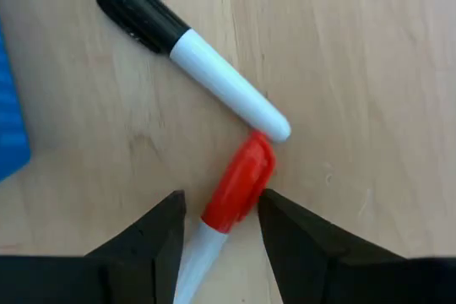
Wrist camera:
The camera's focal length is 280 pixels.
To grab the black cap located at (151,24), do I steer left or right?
Left!
